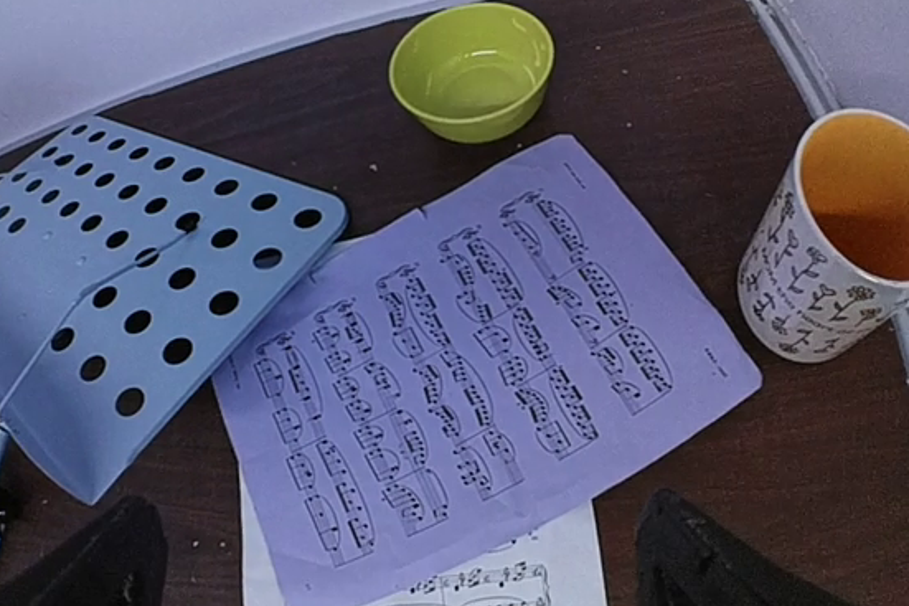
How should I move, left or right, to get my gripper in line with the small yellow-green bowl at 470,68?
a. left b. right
b

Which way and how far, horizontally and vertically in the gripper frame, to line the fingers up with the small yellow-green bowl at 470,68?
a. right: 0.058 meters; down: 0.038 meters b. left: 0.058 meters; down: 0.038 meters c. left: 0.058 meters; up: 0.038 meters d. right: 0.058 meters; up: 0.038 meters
d

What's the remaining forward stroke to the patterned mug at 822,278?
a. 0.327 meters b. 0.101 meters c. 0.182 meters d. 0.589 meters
b

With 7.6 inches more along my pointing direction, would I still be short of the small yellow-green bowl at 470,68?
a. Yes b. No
a

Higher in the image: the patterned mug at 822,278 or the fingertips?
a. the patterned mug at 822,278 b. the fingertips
a

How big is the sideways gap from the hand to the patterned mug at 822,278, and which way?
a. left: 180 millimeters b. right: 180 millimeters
b

